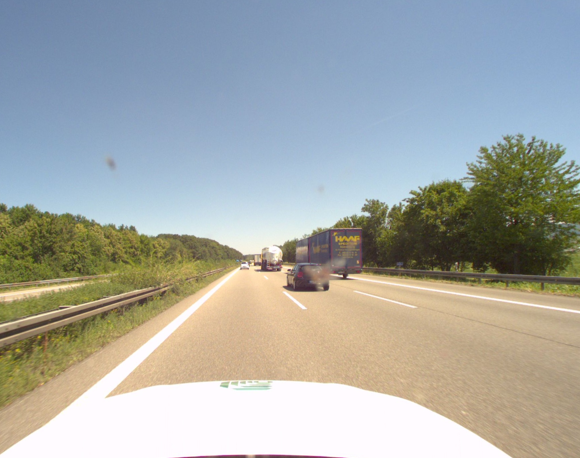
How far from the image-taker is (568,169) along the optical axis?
25372mm

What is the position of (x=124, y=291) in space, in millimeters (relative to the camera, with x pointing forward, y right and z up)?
(8870, -4928, -1813)

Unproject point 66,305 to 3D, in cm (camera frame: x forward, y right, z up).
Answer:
(605, -468, -156)

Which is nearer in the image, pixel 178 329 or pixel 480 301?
pixel 178 329

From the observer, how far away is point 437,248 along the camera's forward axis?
1305 inches

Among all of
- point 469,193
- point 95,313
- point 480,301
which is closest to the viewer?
point 95,313

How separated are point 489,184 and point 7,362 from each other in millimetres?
28202

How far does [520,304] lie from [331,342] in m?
8.70

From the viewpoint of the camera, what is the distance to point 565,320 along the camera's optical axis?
8623 millimetres

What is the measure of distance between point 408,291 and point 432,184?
22561 millimetres

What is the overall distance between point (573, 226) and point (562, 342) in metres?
19.8

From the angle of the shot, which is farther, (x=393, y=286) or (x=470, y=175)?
(x=470, y=175)

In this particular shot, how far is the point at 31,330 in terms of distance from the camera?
4.27m

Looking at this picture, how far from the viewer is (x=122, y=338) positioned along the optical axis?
5.94 metres

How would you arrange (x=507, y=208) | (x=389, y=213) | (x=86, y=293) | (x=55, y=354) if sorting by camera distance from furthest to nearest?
(x=389, y=213)
(x=507, y=208)
(x=86, y=293)
(x=55, y=354)

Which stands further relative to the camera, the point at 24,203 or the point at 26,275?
the point at 24,203

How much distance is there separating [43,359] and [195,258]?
51.2ft

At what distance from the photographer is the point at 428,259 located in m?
34.0

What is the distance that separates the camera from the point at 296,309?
33.2 ft

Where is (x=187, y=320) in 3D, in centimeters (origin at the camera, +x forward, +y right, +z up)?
(800, -270, -238)

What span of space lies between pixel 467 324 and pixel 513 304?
4925 millimetres

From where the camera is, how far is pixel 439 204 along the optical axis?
107ft

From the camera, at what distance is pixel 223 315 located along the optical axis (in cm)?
885
